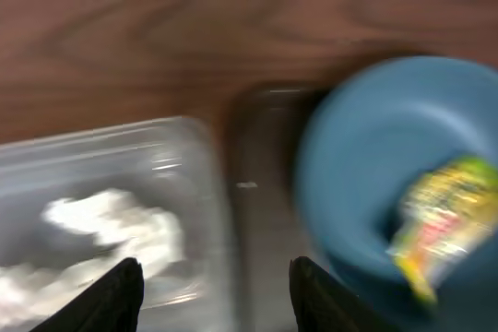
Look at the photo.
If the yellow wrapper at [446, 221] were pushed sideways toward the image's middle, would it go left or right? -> Left
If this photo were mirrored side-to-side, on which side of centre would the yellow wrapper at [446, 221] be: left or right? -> Left
